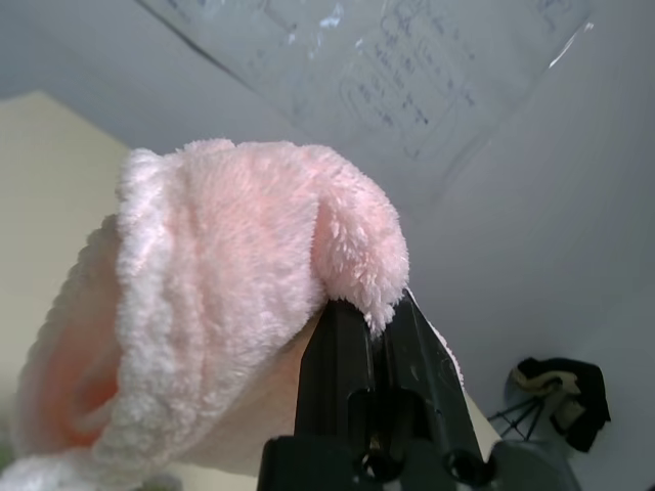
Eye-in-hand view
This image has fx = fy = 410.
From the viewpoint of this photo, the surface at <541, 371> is 227cm away.
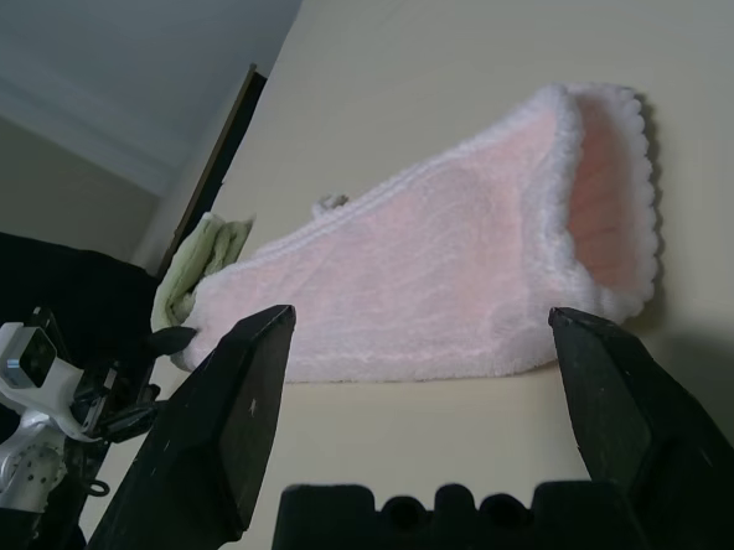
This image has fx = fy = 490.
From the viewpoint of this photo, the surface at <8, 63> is 188cm away.
